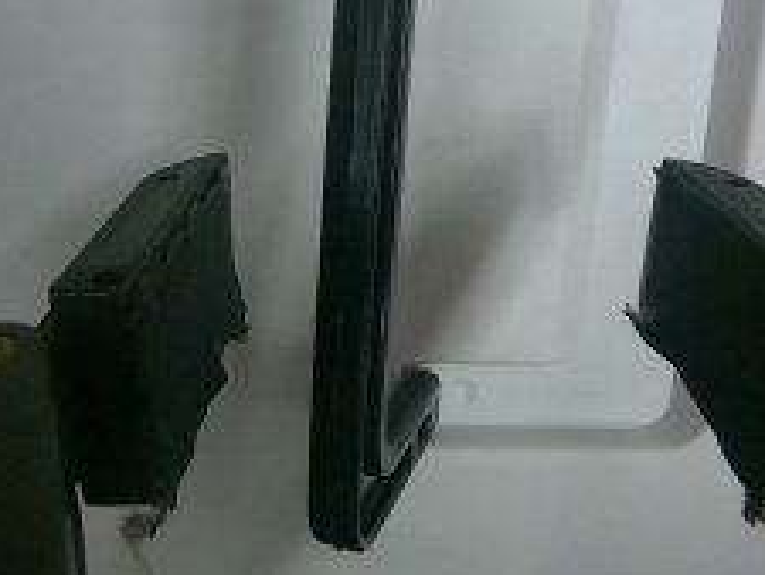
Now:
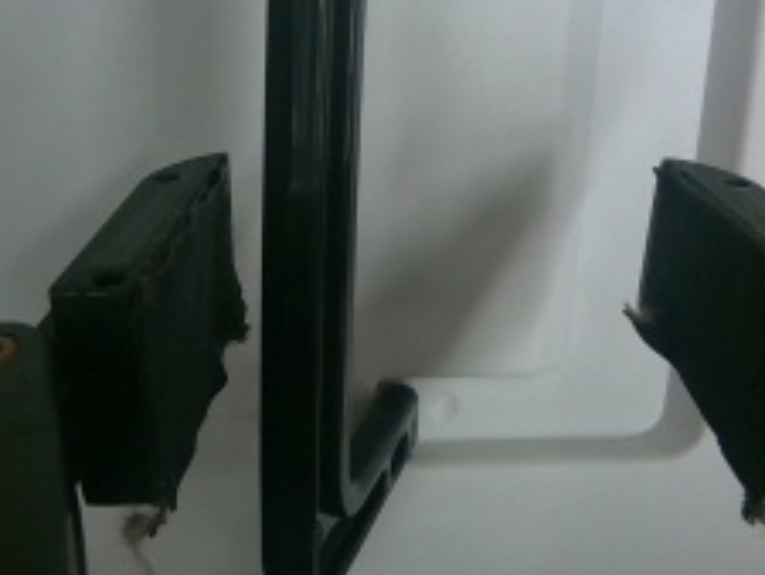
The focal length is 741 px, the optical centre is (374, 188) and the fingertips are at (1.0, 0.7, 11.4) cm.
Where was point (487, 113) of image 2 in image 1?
[508, 117]
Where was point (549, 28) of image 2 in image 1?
[567, 40]
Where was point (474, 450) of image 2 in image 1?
[489, 435]
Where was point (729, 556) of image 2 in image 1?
[729, 552]
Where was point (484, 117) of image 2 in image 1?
[504, 120]
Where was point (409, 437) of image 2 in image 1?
[432, 418]
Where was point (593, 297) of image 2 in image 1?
[601, 293]
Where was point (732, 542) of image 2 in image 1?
[733, 539]
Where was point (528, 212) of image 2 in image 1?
[541, 210]
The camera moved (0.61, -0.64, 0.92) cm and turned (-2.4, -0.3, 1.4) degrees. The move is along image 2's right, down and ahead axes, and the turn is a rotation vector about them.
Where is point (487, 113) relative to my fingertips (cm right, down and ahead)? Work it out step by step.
Match in image 1: (508, 117)
Lens distortion: small
With the camera's turn undone = (508, 117) rotated by (2.4, 0.3, -1.4) degrees = (511, 82)
Shift in y = 82 − 113 = -31 px
Pixels from centre = 82 − 188 = -106 px
Depth = (focal length × move down − pixels from centre × move ahead) ÷ shift = (741 × (-0.64) − (-106) × 0.92) ÷ (-31) = (-474.24 − (-97.52)) ÷ (-31) = -376.72 ÷ (-31) = 12.2 cm
Right of the camera = (x − centre x) × depth ÷ focal length = (487 − 374) × 12.2 ÷ 741 = 1.9 cm
Down from the camera = (y − centre y) × depth ÷ focal length = (113 − 188) × 12.2 ÷ 741 = -1.2 cm
Offset = (right, down, depth) − fingertips = (1.9, -1.2, 12.2) − (1.0, 0.7, 11.4) = (0.9, -1.9, 0.8) cm
Between the fingers? maybe
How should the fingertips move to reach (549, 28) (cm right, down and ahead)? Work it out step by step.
Match in image 1: (567, 40)
Lens distortion: small
With the camera's turn undone = (567, 40) rotated by (2.4, 0.3, -1.4) degrees = (569, 2)
Shift in y = 2 − 28 = -26 px
Pixels from centre = 2 − 188 = -186 px
Depth = (focal length × move down − pixels from centre × move ahead) ÷ shift = (741 × (-0.64) − (-186) × 0.92) ÷ (-26) = (-474.24 − (-171.12)) ÷ (-26) = -303.12 ÷ (-26) = 11.7 cm
Right of the camera = (x − centre x) × depth ÷ focal length = (549 − 374) × 11.7 ÷ 741 = 2.8 cm
Down from the camera = (y − centre y) × depth ÷ focal length = (28 − 188) × 11.7 ÷ 741 = -2.5 cm
Offset = (right, down, depth) − fingertips = (2.8, -2.5, 11.7) − (1.0, 0.7, 11.4) = (1.8, -3.2, 0.3) cm
Between the fingers? no
